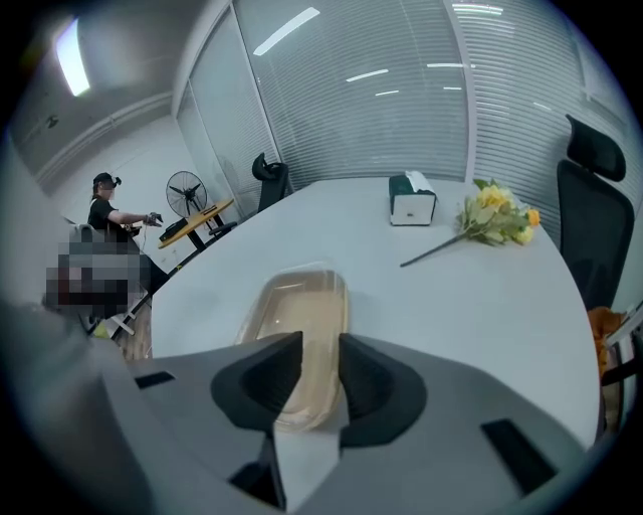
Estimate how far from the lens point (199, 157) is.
About 62.4in.
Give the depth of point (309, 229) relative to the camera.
About 15.2in.
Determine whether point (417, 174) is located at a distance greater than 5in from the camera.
Yep.
